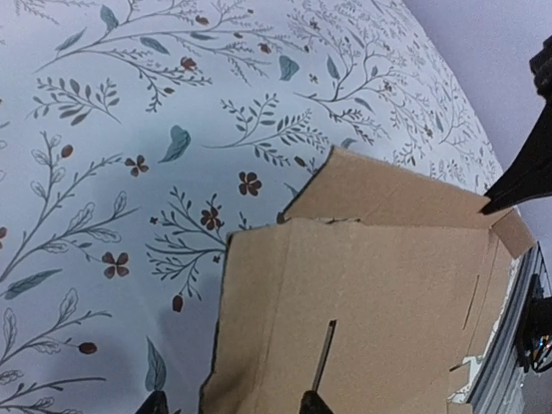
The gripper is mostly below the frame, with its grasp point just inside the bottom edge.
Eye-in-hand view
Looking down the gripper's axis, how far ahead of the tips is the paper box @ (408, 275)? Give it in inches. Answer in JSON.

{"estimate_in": 2.9}

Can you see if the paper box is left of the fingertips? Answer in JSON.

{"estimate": false}

